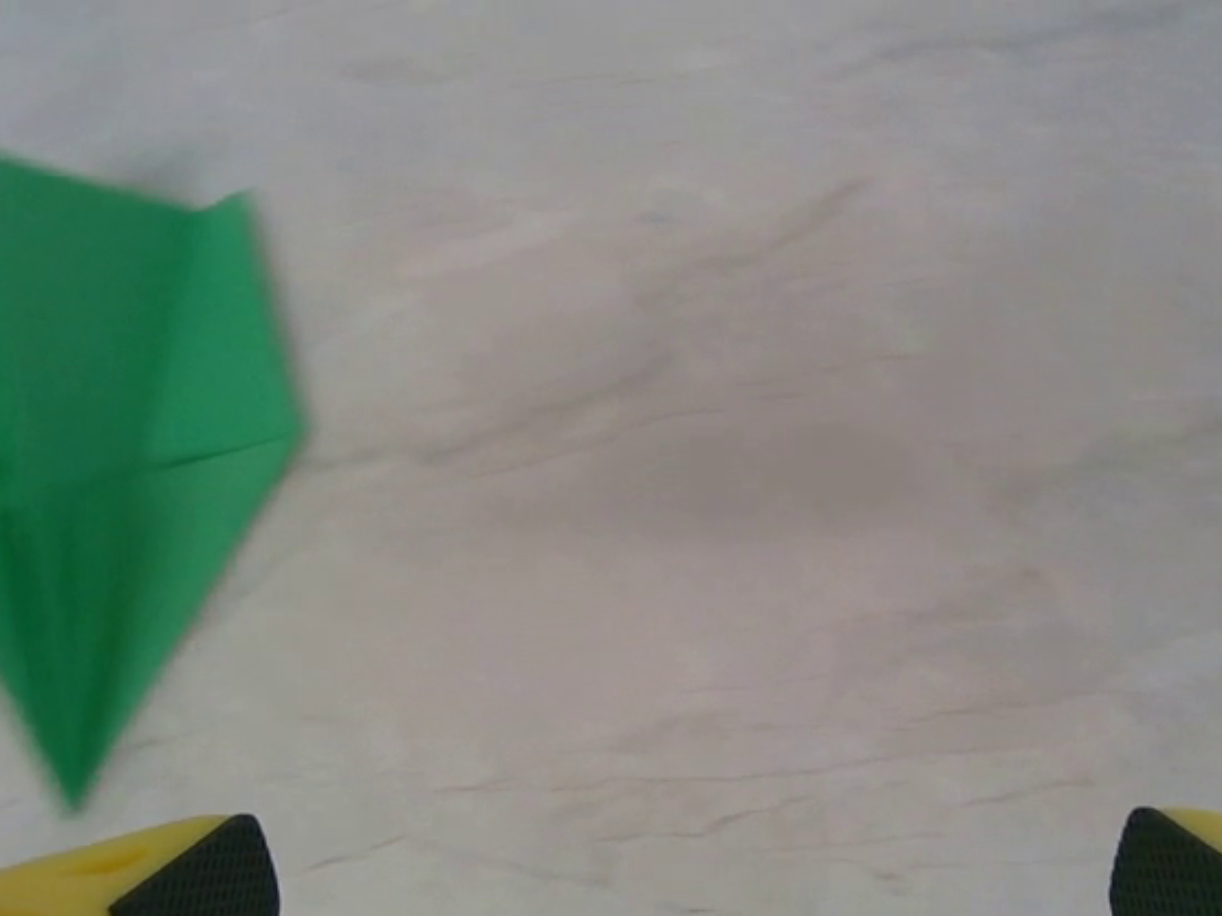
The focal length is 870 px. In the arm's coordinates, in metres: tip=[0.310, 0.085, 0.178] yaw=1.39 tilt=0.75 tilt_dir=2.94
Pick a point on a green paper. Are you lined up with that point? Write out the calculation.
Green paper: pixel (144, 423)
Going straight down, the gripper lands at: (680, 813)
Offset right in the image ~ -0.174 m
Offset up in the image ~ 0.122 m
Image right, in the arm's axes = (cos(yaw), sin(yaw)) = (cos(1.39), sin(1.39)) = (0.180, 0.984)
Image up, in the arm's axes = (-sin(yaw), cos(yaw)) = (-0.984, 0.180)
Move = offset right * image right + offset up * image up = -0.174 * (0.180, 0.984) + 0.122 * (-0.984, 0.180) = (-0.151, -0.149) m
Target = tip + move = (0.310, 0.085) + (-0.151, -0.149) = (0.159, -0.064) m
Distance to move = sqrt((-0.151)**2 + (-0.149)**2) = 0.212 m
Lined up (within 0.02 m)? 0.212 >= 0.02, so no
